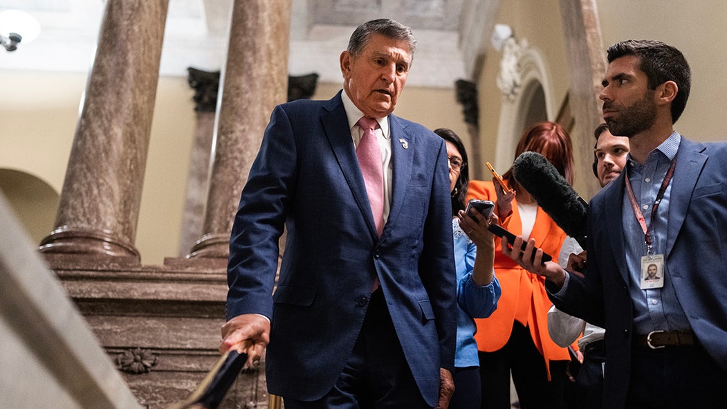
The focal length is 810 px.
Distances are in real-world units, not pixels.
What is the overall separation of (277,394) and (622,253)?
1045 mm

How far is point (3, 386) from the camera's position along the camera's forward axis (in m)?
0.78

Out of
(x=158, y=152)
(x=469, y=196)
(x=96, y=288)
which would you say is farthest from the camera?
(x=158, y=152)

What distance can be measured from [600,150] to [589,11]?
3.37 metres

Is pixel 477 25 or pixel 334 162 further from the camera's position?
pixel 477 25

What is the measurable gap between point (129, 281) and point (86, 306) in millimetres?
253

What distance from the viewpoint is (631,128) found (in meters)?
2.46

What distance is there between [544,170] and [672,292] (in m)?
0.55

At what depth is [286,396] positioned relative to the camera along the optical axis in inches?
80.4

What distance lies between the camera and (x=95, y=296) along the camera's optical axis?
414 cm

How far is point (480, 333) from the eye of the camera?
10.4ft

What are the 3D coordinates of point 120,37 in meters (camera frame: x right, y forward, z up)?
(-1.69, 5.65, 1.17)

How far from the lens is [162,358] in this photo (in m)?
3.99

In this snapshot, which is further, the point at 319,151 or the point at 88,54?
the point at 88,54

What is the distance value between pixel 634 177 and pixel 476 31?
907cm

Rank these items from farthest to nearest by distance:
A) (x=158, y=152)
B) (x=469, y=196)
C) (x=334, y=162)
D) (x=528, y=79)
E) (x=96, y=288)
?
(x=158, y=152)
(x=528, y=79)
(x=96, y=288)
(x=469, y=196)
(x=334, y=162)

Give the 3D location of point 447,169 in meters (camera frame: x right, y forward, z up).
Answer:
(0.26, 2.48, 0.11)

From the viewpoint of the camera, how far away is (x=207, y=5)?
1110 cm

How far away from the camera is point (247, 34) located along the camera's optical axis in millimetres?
5918

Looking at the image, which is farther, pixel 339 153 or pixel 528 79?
pixel 528 79

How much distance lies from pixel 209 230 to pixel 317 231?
3114 mm

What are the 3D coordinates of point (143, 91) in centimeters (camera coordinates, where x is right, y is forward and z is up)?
(-152, 561, 78)

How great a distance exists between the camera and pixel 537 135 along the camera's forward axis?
3.49 metres
